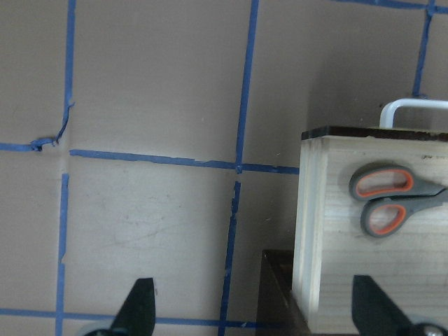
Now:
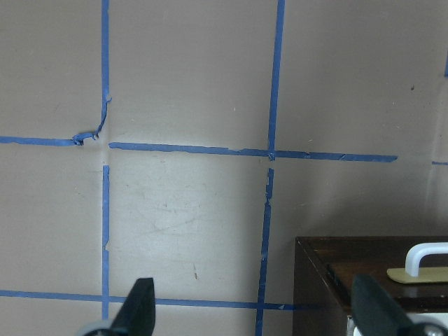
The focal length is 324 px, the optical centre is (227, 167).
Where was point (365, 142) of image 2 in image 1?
hidden
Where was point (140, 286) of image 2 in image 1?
on the gripper
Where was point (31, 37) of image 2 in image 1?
out of view
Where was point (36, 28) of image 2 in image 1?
out of view
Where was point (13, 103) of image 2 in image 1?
out of view
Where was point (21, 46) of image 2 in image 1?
out of view
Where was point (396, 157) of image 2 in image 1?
hidden
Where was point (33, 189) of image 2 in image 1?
out of view
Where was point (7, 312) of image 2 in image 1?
out of view
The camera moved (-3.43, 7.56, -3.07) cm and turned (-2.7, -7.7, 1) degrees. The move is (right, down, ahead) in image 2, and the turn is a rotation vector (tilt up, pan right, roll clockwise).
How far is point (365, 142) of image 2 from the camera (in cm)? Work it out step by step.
Match in image 1: hidden, so can't triangulate
Depth by eye ≈ 47.0 cm
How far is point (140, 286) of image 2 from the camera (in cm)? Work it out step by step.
Match in image 1: it moves with the camera, so can't triangulate
Depth by eye ≈ 13.6 cm
